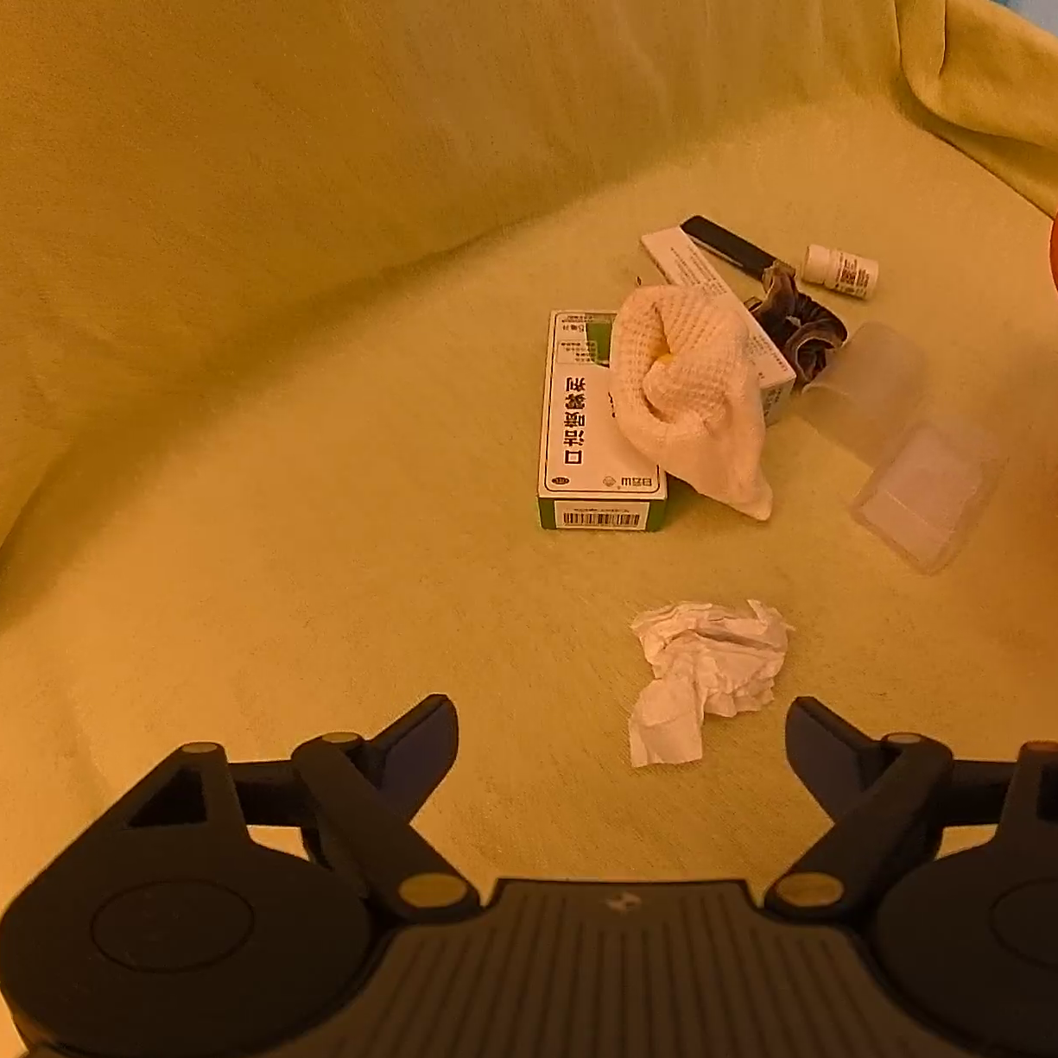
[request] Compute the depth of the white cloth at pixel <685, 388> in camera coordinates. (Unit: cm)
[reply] It's roughly 23.9 cm from the lens.
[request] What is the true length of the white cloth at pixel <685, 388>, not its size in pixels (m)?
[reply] Approximately 0.082 m.
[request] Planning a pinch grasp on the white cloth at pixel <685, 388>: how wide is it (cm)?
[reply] I'd estimate 5.6 cm.
